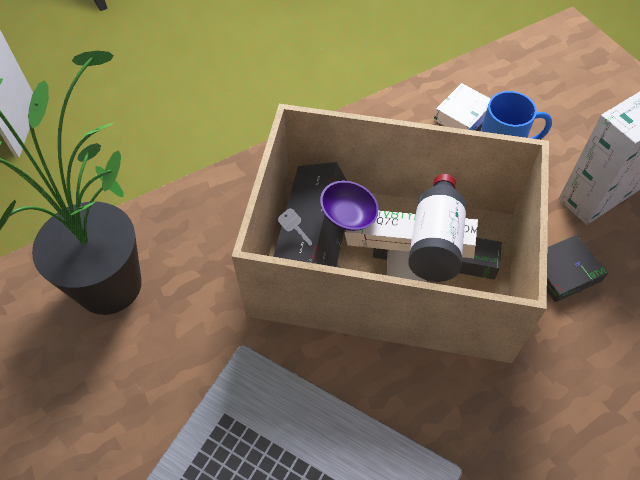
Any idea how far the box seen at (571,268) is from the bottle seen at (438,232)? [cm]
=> 28.1
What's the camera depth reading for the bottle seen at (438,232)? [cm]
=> 79.9
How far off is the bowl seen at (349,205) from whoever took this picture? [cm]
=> 92.7
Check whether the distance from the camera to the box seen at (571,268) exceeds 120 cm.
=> no
